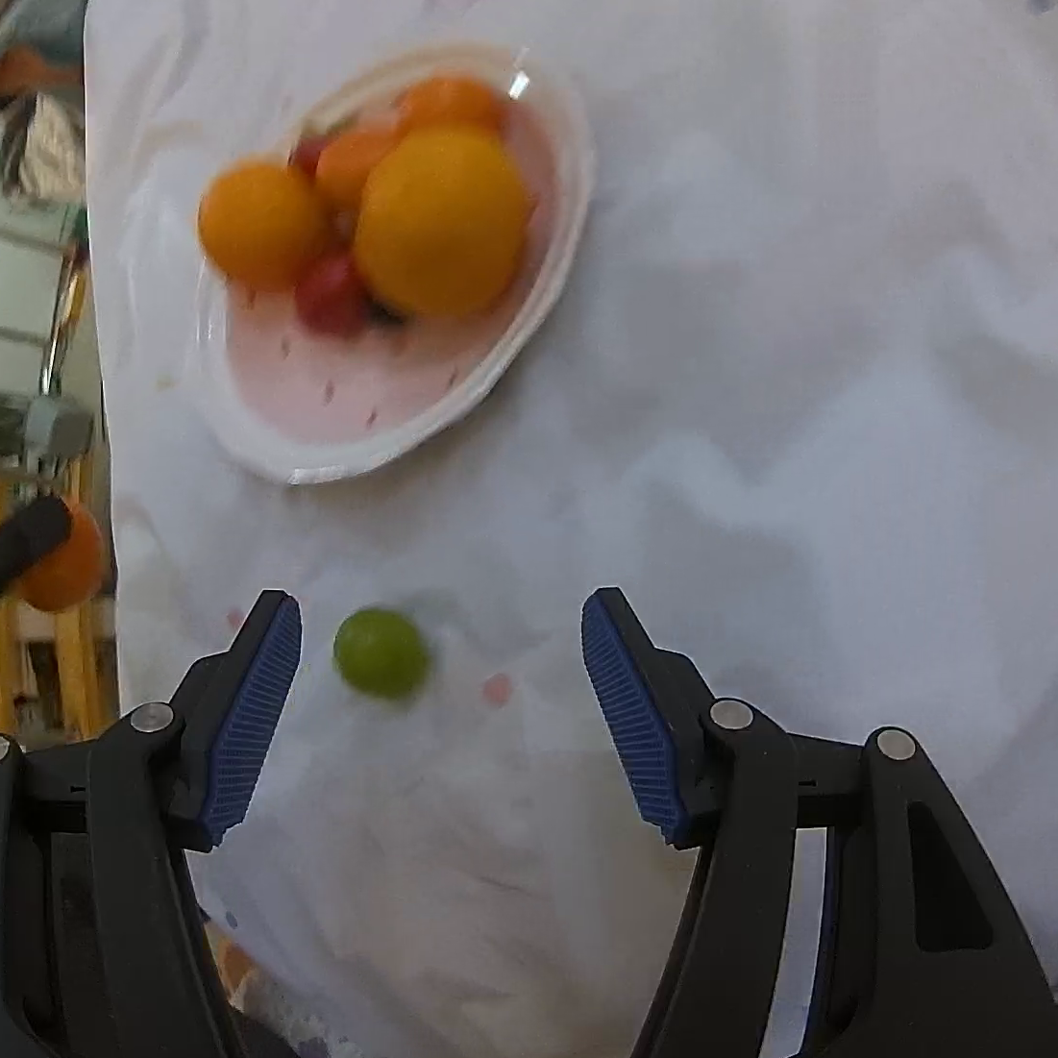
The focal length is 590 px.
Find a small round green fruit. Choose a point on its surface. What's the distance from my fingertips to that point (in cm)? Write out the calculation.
Where the fingertips would meet: at (446, 614), depth ≈ 12.9 cm
Small round green fruit: at (381, 651), depth ≈ 18.0 cm
Ahead = object depth - fingertip depth = 18.0 - 12.9 = 5.1 cm
Right of the fingertips ≈ -2.0 cm
Down from the fingertips ≈ 2.7 cm
Total distance = √(ahead² + right² + down²) = √(5.1² + (-2.0)² + 2.7²) = 6.1 cm
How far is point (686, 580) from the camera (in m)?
0.140
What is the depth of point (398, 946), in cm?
15.0
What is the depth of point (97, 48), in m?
0.371
